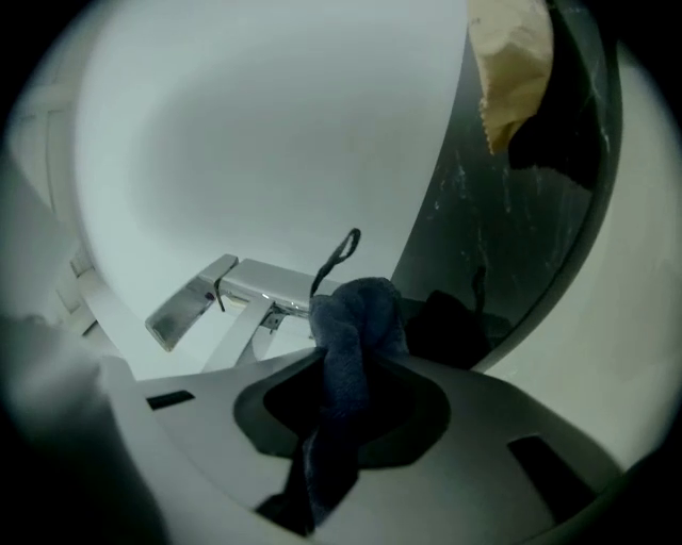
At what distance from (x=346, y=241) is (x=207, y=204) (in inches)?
7.43

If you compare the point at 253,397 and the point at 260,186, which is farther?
the point at 260,186

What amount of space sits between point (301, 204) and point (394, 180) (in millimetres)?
96

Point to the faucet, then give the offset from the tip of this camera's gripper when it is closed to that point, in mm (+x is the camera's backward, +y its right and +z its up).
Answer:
(250,291), offset (-5, -62, 37)

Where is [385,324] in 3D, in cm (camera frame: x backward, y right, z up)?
(-10.1, 2.8, -3.6)

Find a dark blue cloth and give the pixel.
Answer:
(361,315)

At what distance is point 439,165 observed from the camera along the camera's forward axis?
11.9 cm

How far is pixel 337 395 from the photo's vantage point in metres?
0.08

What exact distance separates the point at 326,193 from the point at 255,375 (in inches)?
6.08

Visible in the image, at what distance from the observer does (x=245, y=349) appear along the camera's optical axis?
0.260 feet

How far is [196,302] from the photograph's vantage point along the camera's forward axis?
0.346ft

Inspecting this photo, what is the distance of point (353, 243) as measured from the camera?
172 mm

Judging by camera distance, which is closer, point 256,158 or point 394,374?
point 394,374

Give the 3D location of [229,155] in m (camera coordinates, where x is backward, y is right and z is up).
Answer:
(-0.133, -0.124, 0.126)

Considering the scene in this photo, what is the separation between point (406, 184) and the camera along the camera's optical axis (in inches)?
5.36

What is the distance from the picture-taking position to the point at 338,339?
0.299 ft

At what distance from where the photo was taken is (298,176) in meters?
0.14

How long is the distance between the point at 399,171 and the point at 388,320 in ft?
0.43

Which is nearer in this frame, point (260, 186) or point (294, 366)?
point (294, 366)
